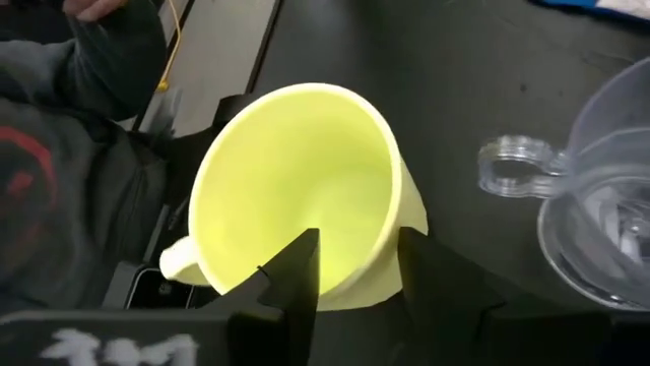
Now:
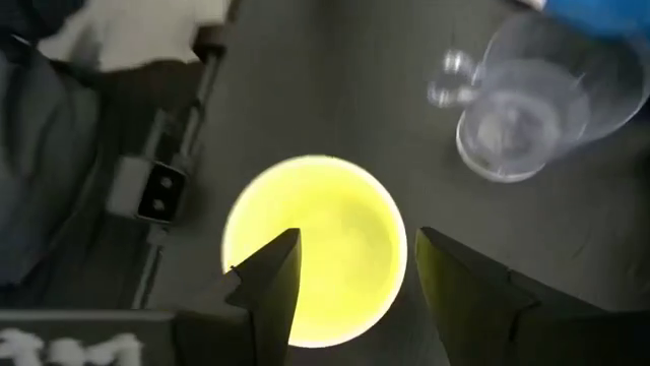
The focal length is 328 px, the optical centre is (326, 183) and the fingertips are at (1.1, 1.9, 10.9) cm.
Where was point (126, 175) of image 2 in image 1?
[115, 280]
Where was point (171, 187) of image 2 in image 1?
[169, 293]
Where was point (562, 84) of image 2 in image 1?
out of view
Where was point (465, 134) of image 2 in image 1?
[550, 236]
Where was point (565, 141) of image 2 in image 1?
out of view
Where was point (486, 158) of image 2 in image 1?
[577, 269]
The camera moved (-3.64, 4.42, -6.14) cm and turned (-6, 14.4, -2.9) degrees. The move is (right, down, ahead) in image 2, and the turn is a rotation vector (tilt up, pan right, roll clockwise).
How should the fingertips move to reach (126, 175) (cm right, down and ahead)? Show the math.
In image 1: (115, 280)
Lens distortion: small
Without the rotation = (115, 280) rotated by (6, -14.4, 2.9) degrees = (-24, 246)
Parallax in x = -24 - 126 = -150 px
Pixels from centre = -24 - 326 = -350 px
Depth = (focal length * move right - pixels from centre * move ahead) / parallax = (328 * (-3.64) - (-350) * (-6.14)) / (-150) = (-1193.92 - 2149) / (-150) = -3342.92 / (-150) = 22.3 cm
Right of the camera ≈ -13.8 cm
Down from the camera ≈ -0.5 cm
From the fingertips = (right, down, depth) - fingertips = (-13.8, -0.5, 22.3) - (1.1, 1.9, 10.9) = (-14.9, -2.4, 11.4) cm
Would closing now pinch that exact spot? no
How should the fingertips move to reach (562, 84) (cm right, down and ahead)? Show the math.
In image 1: out of view, so can't triangulate
Estimated depth ≈ 20.1 cm
Right of the camera = (x - centre x) * depth / focal length = (562 - 326) * 20.1 / 328 = 14.5 cm
Down from the camera = (y - centre y) * depth / focal length = (84 - 183) * 20.1 / 328 = -6.1 cm
From the fingertips = (right, down, depth) - fingertips = (14.5, -6.1, 20.1) - (1.1, 1.9, 10.9) = (13.4, -8.0, 9.2) cm
Would closing now pinch that exact spot? no
